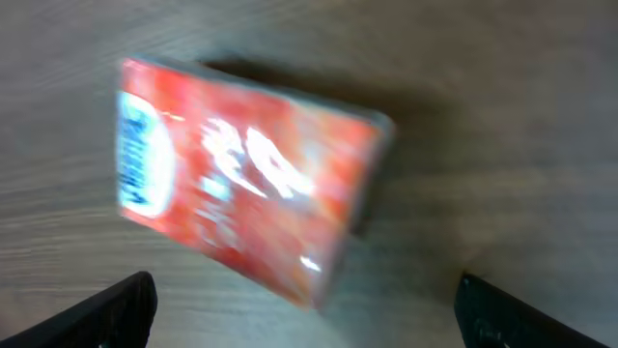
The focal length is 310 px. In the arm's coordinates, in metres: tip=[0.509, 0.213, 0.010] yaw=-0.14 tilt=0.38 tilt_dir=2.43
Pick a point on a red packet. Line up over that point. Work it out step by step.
Red packet: pixel (245, 179)
Where the gripper would land: (305, 288)
Gap right in the picture ≈ -0.011 m
Gap up in the picture ≈ 0.036 m
Picture right, in the arm's axes = (cos(yaw), sin(yaw)) = (cos(-0.14), sin(-0.14)) = (0.990, -0.140)
Picture up, in the arm's axes = (-sin(yaw), cos(yaw)) = (0.140, 0.990)
Move = gap right · picture right + gap up · picture up = -0.011 · (0.990, -0.140) + 0.036 · (0.140, 0.990) = (-0.006, 0.037) m
Target = tip + move = (0.509, 0.213) + (-0.006, 0.037) = (0.503, 0.250) m
Distance to move = √((-0.006)² + 0.037²) = 0.037 m
Lined up already (within 0.02 m)? 0.037 ≥ 0.02, so no
